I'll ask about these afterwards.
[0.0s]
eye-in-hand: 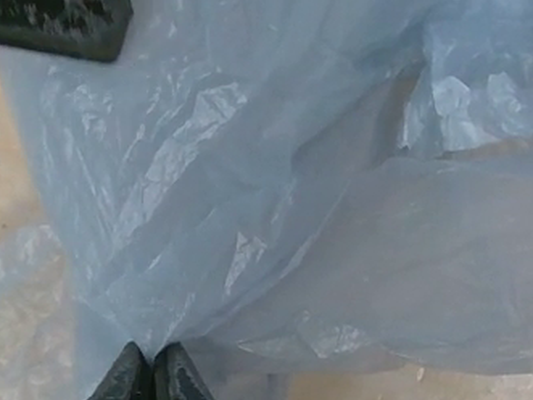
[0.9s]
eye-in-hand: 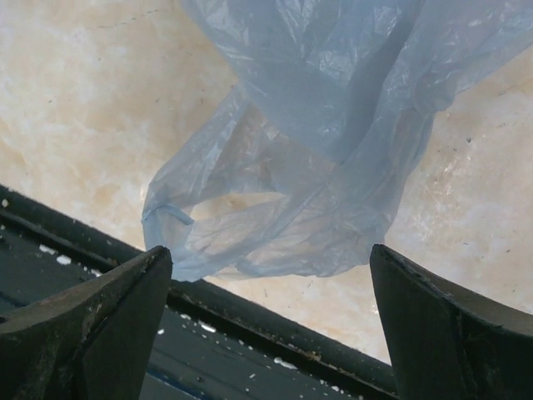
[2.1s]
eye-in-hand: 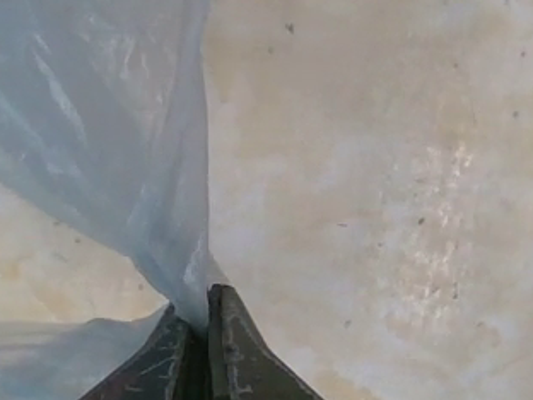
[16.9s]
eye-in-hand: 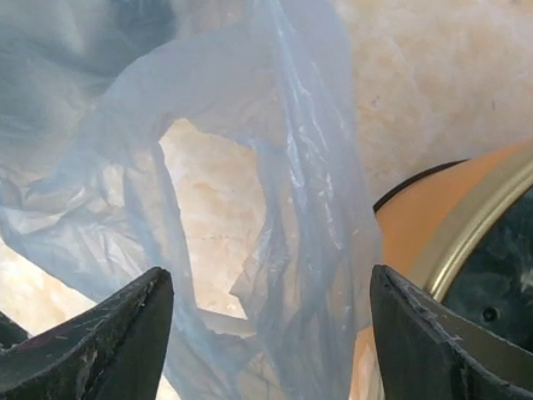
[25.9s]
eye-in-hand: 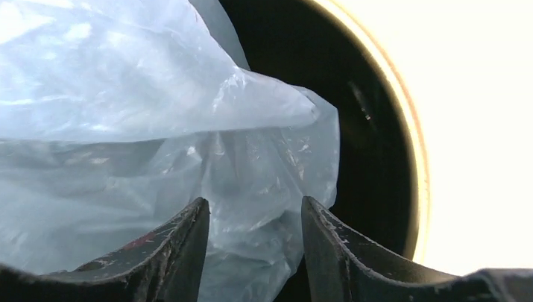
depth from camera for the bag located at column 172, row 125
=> 0.166 meters
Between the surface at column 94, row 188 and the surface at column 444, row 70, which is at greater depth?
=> the surface at column 444, row 70
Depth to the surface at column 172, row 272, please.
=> 0.084 meters
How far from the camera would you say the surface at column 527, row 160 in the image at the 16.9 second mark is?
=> 0.140 meters
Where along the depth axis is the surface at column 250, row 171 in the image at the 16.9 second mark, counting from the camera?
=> 0.412 meters
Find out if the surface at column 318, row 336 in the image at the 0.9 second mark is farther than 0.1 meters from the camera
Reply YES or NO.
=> YES
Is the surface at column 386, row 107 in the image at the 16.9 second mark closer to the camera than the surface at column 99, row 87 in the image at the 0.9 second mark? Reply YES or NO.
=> NO
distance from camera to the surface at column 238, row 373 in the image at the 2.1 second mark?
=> 0.097 meters
